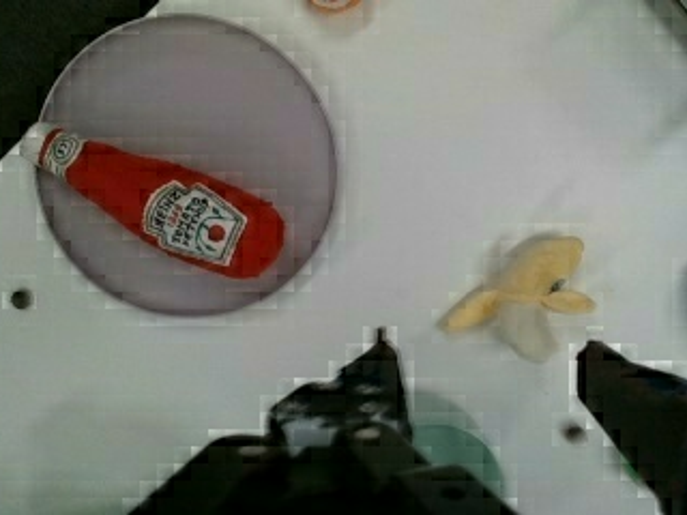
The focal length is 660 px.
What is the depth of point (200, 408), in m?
0.567
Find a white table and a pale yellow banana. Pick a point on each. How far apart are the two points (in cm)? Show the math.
White table: pixel (436, 162), depth ~ 57.5 cm
Pale yellow banana: pixel (527, 284), depth ~ 57.0 cm
Difference in the image plane ~ 13.1 cm
Depth difference = 57.5 - 57.0 = 0.5 cm
Total distance = sqrt(difference in the image plane**2 + depth difference**2) = sqrt(13.1**2 + 0.5**2) = 13.1 cm
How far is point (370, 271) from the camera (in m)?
0.568
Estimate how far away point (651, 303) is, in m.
0.573
